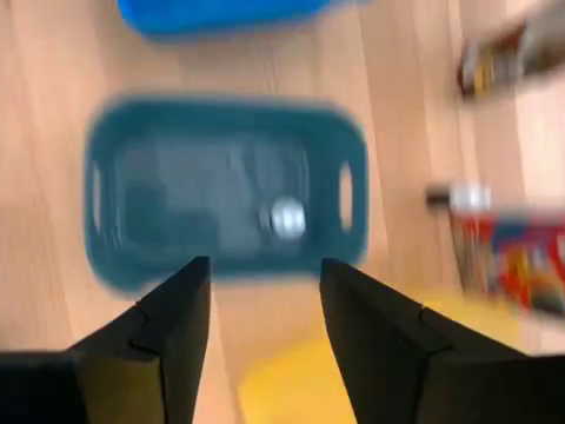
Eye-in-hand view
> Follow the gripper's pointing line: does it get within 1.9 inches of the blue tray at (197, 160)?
Yes.
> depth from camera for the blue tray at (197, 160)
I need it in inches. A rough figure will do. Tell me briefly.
The blue tray at (197, 160) is at a depth of 10 inches.
